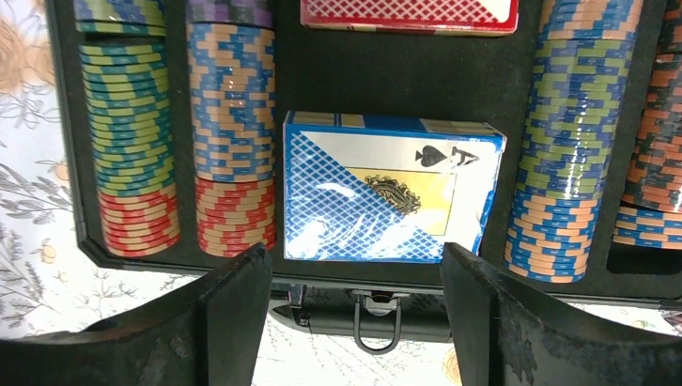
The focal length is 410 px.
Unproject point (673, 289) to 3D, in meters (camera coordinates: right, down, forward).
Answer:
(0.168, 0.049, 0.196)

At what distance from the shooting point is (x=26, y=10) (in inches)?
9.71

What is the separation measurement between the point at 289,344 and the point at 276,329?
15 millimetres

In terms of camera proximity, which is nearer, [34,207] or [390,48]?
[390,48]

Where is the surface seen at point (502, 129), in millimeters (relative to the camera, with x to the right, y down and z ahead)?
(74, -29, 184)

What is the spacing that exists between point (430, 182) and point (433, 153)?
0.01 m

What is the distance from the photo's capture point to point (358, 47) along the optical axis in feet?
0.60

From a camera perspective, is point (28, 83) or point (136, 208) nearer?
point (136, 208)

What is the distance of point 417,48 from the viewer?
180mm

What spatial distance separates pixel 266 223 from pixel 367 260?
53 millimetres

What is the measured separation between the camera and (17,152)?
0.27 meters

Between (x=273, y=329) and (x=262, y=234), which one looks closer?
(x=262, y=234)

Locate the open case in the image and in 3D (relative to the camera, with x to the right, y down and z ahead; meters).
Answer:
[397,76], at (0.026, -0.052, 0.183)

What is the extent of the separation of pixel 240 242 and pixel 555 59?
0.16 meters

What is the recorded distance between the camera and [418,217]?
7.08 inches

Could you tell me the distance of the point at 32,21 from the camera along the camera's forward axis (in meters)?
0.25

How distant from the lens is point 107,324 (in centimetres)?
7.9

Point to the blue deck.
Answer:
(388, 193)

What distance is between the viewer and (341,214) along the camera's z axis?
0.587ft
